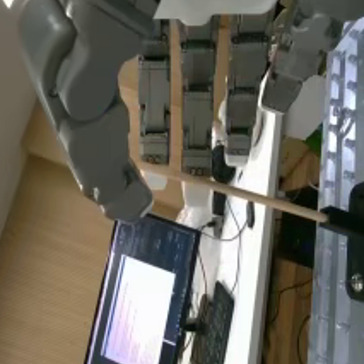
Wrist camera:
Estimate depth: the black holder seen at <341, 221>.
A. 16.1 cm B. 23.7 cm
A
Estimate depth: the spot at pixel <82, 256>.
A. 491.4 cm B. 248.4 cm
B
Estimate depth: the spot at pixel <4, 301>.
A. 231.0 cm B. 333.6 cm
A
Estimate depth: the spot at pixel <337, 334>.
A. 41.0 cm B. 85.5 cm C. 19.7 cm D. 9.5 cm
C
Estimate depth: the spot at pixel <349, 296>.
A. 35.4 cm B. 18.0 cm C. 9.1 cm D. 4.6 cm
B
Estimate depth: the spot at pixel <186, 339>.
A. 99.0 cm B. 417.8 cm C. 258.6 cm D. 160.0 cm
A
